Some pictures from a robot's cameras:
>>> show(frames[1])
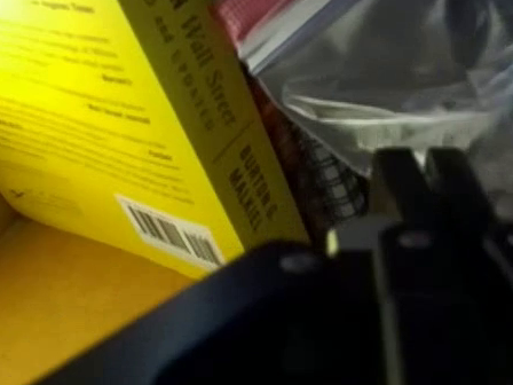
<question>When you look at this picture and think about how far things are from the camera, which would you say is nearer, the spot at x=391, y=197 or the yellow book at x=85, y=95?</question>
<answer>the spot at x=391, y=197</answer>
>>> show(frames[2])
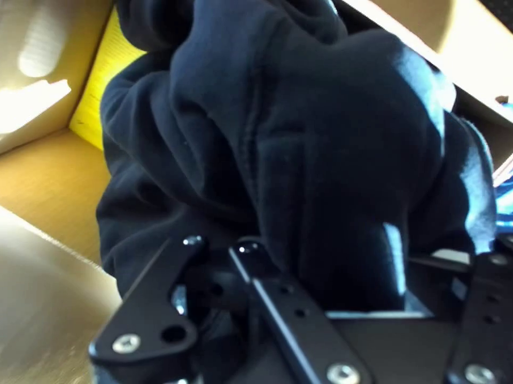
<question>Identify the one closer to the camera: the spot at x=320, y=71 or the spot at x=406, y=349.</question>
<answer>the spot at x=406, y=349</answer>
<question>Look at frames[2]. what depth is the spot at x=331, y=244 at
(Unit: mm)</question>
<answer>107 mm</answer>
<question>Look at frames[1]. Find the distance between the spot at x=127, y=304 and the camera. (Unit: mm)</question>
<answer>328 mm</answer>
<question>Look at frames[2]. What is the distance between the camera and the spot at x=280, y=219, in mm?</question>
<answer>109 mm</answer>
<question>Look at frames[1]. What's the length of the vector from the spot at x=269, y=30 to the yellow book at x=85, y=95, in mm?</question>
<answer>91 mm</answer>
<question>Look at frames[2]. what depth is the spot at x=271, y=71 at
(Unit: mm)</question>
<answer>107 mm</answer>
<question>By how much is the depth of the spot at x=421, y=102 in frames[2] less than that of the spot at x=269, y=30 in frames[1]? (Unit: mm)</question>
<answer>106 mm</answer>
